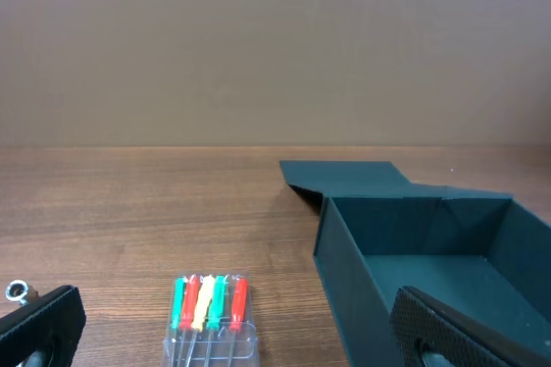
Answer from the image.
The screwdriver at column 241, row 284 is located 22.4 cm from the end effector's fingertips.
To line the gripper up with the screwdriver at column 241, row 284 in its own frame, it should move 0.1 cm to the right and 14.9 cm down.
